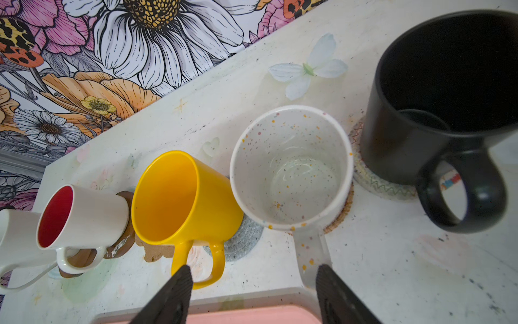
Q1. If the end effector wanted to touch the black cup seen at (437, 112), how should it shift along each of its own axes, in metres? Number only. Use signs: + is right and up and forward.
A1. [0.175, 0.057, 0.113]

Q2. How far is the speckled cup seen at (291, 165) from where the fingertips are, in metres? Number only.
A2. 0.146

Q3. Quick one: depth of the grey-blue coaster seen at (246, 241), in metres? Number only.
A3. 0.224

Q4. How far do I shift left or right to line up with the grey-blue coaster seen at (246, 241), in metres? Number only. Use signs: + is right.
A4. -0.007

